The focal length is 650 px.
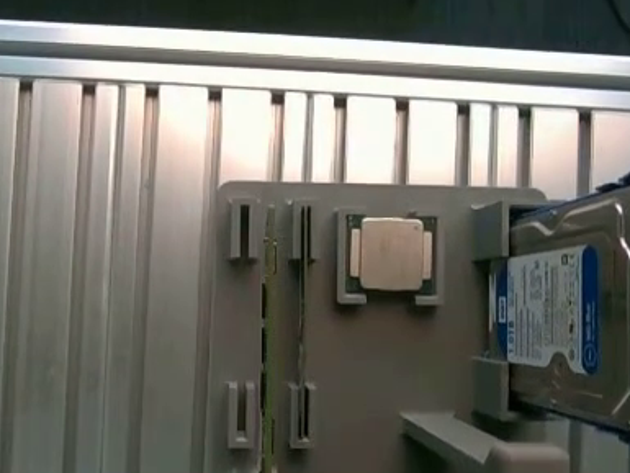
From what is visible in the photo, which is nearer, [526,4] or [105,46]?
[105,46]

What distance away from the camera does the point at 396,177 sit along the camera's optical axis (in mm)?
425

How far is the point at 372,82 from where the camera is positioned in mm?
430

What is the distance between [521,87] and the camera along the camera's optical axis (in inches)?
17.49

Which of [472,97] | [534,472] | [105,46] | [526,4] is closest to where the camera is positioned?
[534,472]

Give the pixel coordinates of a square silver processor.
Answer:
(393, 251)

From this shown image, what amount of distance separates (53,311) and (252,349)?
0.13 meters

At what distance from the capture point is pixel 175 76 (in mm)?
411

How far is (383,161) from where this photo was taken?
424 mm

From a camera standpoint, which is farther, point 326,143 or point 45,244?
point 326,143

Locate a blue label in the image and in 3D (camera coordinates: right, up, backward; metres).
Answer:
(571,315), at (0.120, -0.038, -0.318)

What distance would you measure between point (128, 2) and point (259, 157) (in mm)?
1006

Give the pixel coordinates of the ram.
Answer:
(267, 387)

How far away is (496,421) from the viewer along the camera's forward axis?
1.330 ft

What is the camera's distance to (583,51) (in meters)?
1.42

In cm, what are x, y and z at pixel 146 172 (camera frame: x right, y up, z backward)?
(-10.7, 4.0, -40.3)

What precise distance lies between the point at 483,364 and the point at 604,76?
0.678ft

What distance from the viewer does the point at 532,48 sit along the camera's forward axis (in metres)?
1.40

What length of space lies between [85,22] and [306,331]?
1.07 metres

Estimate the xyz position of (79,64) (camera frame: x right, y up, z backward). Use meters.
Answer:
(-0.149, 0.109, -0.402)

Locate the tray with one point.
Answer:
(367, 387)
